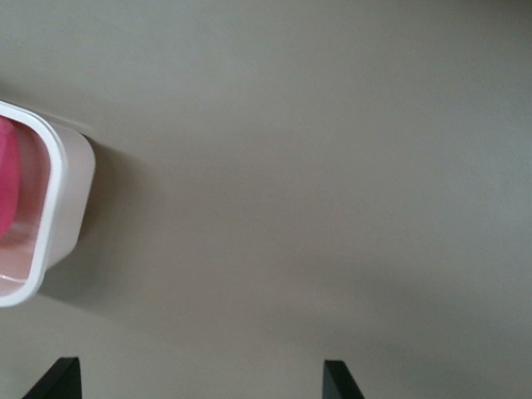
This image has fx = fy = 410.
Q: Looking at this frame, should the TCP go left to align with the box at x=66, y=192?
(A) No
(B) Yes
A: (B)
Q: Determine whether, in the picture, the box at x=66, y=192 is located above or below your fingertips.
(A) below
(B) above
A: (B)
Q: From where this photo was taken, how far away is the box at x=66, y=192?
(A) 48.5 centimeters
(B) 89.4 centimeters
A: (A)
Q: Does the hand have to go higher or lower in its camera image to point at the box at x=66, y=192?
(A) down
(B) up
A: (B)
